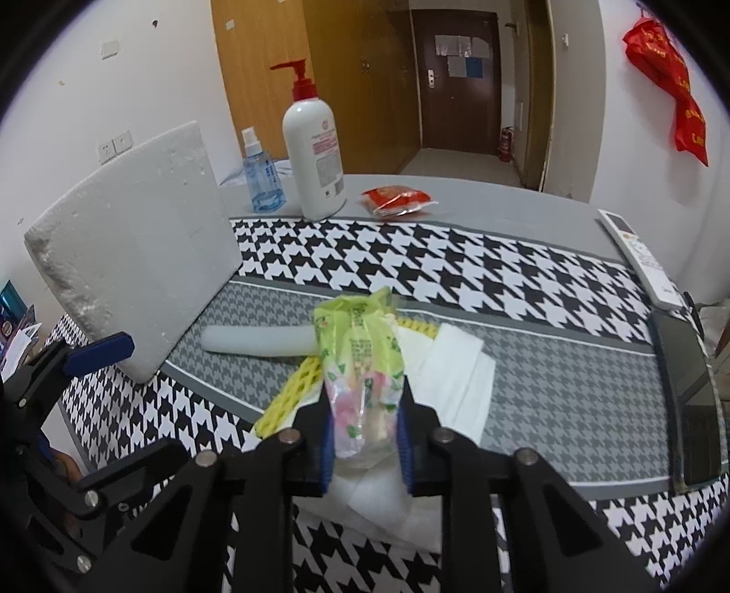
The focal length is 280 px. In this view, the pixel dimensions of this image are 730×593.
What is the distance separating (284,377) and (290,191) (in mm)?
348

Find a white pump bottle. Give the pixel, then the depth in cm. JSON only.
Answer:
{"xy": [315, 154], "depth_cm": 26.9}

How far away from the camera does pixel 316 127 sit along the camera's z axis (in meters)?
0.251

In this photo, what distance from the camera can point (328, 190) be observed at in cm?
30.8

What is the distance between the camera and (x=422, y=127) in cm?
302.2

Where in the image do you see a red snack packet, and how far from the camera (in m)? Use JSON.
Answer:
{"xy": [396, 200], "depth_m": 0.288}

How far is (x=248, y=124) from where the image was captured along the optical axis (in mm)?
1243

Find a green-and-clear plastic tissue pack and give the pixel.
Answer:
(360,346)

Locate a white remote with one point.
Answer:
(638,255)

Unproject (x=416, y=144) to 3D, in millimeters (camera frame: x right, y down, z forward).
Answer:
(629, -2046, 2976)

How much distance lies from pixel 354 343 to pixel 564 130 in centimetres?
176.4

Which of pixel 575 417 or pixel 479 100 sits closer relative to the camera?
pixel 575 417

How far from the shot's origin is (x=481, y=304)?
20.0 cm

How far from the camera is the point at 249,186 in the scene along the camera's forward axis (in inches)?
13.87

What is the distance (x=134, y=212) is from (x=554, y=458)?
314 mm

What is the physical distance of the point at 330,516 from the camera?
111 mm

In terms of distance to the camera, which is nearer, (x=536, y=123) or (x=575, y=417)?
(x=575, y=417)

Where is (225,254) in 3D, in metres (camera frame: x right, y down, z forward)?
(-0.139, -0.056, 0.249)

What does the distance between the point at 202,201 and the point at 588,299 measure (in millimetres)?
351

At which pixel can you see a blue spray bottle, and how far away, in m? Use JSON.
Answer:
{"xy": [259, 178], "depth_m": 0.343}

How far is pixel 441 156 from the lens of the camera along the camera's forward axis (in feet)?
9.566

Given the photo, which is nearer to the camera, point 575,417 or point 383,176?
point 575,417
